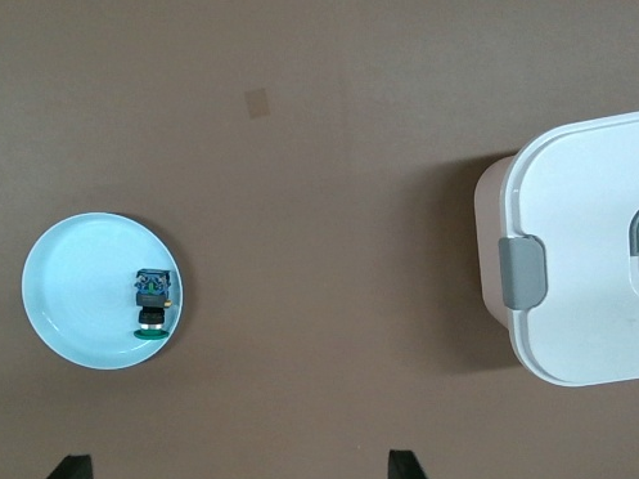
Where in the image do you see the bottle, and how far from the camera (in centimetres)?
Not visible.
